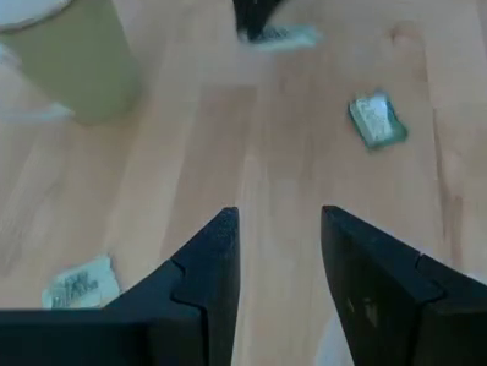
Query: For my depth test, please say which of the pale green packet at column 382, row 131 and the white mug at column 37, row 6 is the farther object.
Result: the pale green packet
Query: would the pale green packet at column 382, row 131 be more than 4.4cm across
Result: nope
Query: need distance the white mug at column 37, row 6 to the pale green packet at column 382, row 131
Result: 25cm
